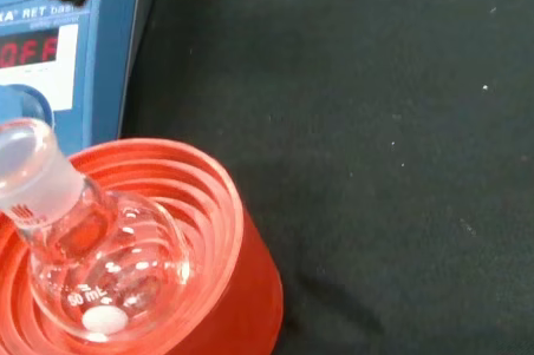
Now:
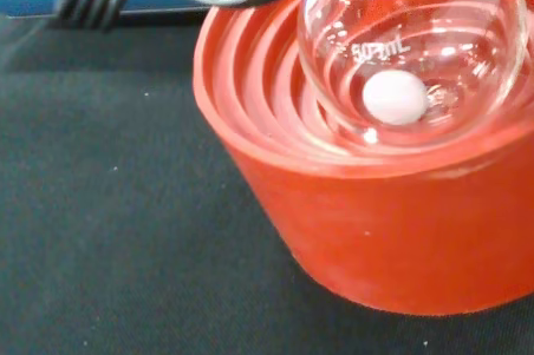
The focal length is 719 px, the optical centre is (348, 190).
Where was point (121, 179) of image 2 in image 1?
out of view
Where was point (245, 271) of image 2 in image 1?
out of view
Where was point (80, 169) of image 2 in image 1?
out of view
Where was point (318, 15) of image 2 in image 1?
[40, 273]
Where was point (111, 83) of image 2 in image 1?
out of view
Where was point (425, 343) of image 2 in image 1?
out of view
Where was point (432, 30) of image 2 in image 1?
[119, 273]
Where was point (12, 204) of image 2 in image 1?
out of view
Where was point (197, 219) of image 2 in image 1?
out of view
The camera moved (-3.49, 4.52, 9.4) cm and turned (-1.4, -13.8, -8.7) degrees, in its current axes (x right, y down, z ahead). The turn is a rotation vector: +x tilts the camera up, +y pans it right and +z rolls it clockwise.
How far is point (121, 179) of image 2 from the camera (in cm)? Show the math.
Same point in image 1: out of view, so can't triangulate
Depth by eye ≈ 21.6 cm
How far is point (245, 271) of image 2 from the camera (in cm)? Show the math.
Same point in image 1: out of view, so can't triangulate
Depth by eye ≈ 18.2 cm
